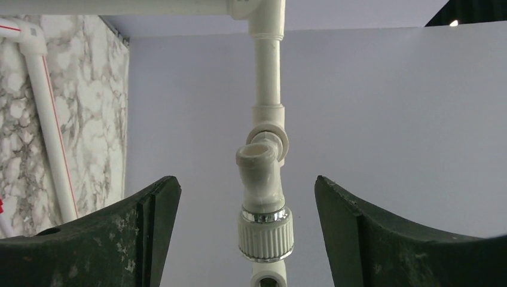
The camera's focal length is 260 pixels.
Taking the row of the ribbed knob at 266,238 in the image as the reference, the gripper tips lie above it.
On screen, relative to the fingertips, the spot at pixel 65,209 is lower.
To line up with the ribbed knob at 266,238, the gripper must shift right.
